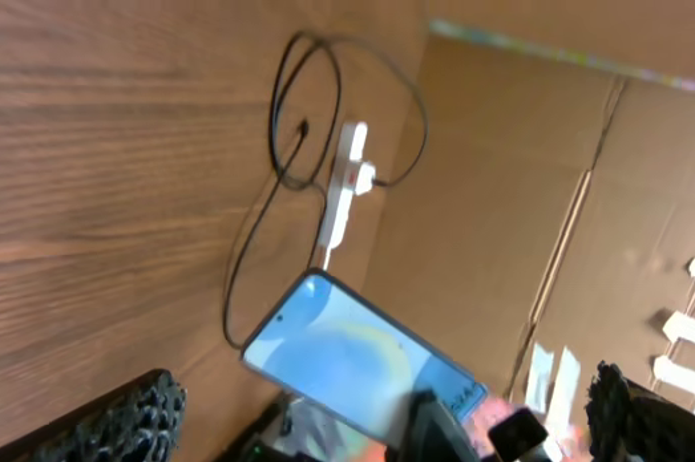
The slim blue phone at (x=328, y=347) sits 270 mm from the camera.
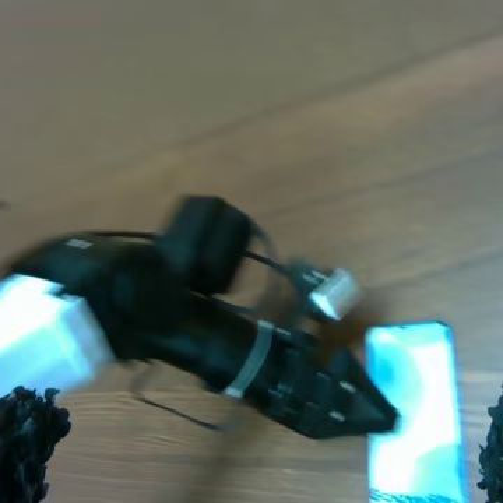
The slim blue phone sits 374 mm from the camera.
